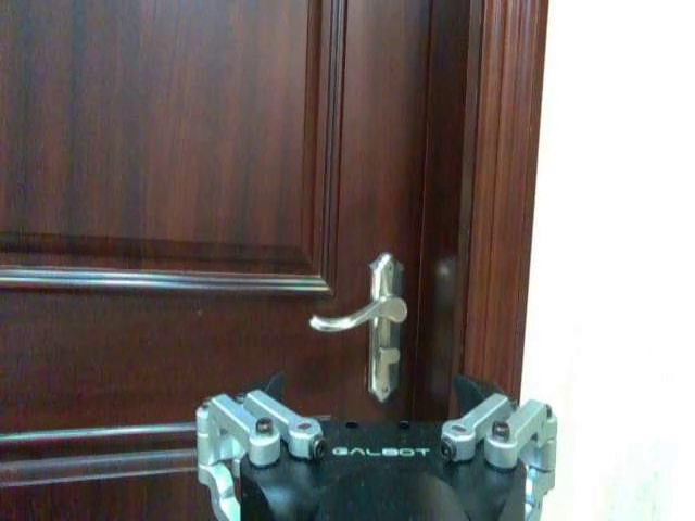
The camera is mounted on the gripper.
Query: Where in the image do you see the door, and how far from the camera (in mm)? If it isn't there, say "null".
Result: column 162, row 163, 386 millimeters
Query: What's the distance from my viewpoint to the surface at column 341, row 172 in mm?
Result: 429 millimeters.
